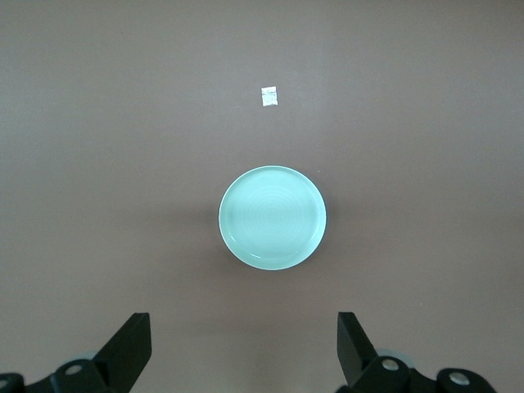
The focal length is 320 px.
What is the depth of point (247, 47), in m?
0.51
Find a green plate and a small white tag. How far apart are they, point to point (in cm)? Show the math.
Green plate: pixel (272, 216), depth ≈ 56.0 cm
Small white tag: pixel (268, 92), depth ≈ 52.4 cm
Offset in the image plane ≈ 20.8 cm
Depth offset = 56.0 − 52.4 = 3.6 cm
Straight-line distance = √(offset in the image plane² + depth offset²) = √(20.8² + 3.6²) = 21.1 cm
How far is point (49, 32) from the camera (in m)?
0.51
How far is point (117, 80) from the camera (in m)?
0.52
